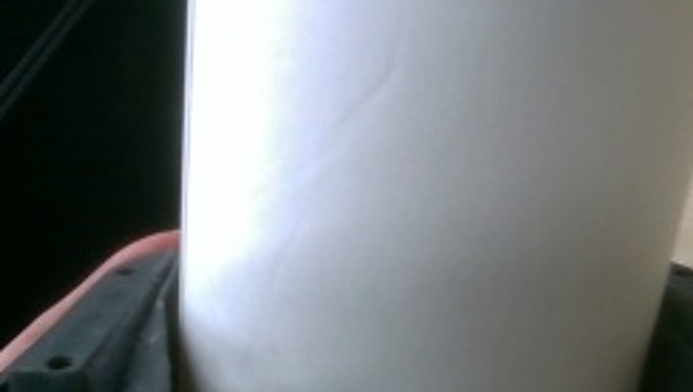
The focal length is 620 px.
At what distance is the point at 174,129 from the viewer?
135.4 centimetres

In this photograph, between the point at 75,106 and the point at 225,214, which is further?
the point at 75,106

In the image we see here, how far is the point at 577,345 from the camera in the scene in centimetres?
6.6

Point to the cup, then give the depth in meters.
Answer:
(447, 259), 0.058 meters

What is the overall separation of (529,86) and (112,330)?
51 millimetres

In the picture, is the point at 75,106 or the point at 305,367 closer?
the point at 305,367

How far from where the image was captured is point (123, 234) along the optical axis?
125.5 centimetres

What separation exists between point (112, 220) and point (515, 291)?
129.0 centimetres

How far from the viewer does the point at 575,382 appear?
0.069 m

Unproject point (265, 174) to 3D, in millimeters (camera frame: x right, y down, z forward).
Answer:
(-8, -2, 61)

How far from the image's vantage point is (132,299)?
0.076 metres

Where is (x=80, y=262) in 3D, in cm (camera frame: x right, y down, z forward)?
(-52.5, 13.2, 120.4)

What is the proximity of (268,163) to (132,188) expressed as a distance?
4.260 ft

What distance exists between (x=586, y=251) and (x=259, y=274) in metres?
0.033

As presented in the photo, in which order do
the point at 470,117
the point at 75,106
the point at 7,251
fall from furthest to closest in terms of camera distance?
the point at 75,106
the point at 7,251
the point at 470,117

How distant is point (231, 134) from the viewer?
6.3cm

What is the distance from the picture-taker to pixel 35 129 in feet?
3.975

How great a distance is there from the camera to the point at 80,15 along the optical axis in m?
1.292
